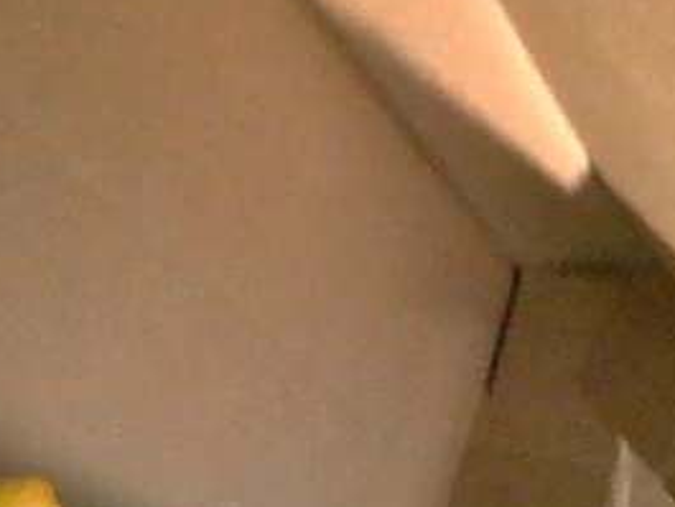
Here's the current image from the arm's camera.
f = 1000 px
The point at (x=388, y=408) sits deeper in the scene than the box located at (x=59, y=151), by 10.0 centimetres.
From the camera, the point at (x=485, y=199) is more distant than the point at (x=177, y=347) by 9.6 centimetres.
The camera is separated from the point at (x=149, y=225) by 22.6 centimetres.
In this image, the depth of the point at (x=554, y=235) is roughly 33.8 centimetres.
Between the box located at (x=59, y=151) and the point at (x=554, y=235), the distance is 18.7 centimetres.
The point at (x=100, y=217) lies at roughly 21.5 centimetres from the camera.
